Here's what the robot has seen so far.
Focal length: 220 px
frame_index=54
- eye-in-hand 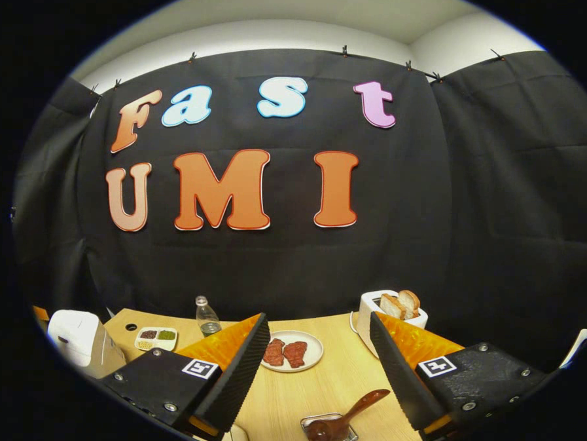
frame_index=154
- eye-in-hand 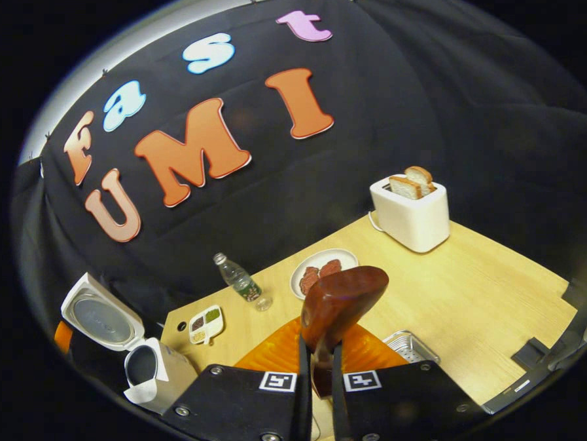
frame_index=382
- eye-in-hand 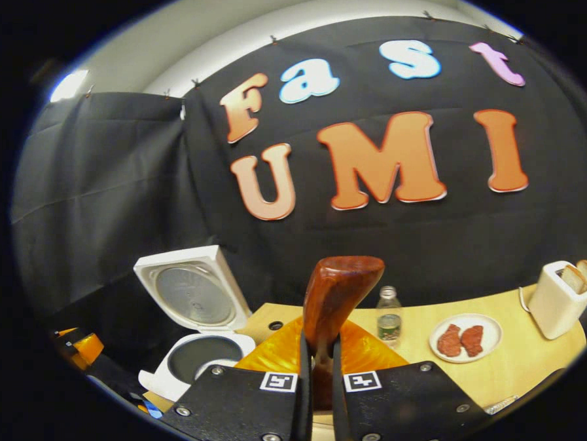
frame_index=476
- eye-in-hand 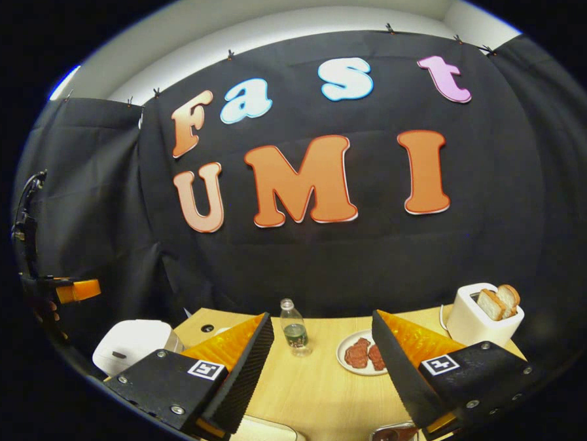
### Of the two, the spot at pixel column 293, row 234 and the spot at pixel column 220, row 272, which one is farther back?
The spot at pixel column 220, row 272

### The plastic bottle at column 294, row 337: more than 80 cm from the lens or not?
No

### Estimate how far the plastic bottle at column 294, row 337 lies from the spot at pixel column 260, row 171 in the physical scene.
About 59.9 cm

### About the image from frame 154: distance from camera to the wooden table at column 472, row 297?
About 27.0 cm

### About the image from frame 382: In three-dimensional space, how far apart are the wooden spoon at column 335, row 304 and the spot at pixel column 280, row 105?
About 82.5 cm

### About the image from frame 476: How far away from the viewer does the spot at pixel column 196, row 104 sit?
About 75.7 cm

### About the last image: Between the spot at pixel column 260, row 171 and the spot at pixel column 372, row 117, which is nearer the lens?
The spot at pixel column 372, row 117

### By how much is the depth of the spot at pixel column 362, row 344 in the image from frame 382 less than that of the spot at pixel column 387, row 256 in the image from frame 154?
42.0 cm

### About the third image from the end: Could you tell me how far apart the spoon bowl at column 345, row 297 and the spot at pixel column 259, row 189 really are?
About 67.5 cm

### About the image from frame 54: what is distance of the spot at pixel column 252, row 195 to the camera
About 71.9 cm

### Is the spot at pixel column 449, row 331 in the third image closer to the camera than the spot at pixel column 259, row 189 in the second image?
Yes

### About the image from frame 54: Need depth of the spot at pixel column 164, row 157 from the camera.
About 67.6 cm

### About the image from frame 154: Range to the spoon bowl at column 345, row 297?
About 7.4 cm

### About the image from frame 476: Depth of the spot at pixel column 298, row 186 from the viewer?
About 68.9 cm

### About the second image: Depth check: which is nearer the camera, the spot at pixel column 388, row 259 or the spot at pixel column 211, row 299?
The spot at pixel column 388, row 259

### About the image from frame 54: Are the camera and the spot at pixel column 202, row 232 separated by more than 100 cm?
No

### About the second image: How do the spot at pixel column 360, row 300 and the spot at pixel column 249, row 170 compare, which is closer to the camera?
The spot at pixel column 360, row 300

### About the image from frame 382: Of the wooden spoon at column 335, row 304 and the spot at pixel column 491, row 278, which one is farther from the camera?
The spot at pixel column 491, row 278

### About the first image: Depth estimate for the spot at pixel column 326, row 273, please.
About 76.8 cm

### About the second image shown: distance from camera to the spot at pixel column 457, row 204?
About 77.4 cm

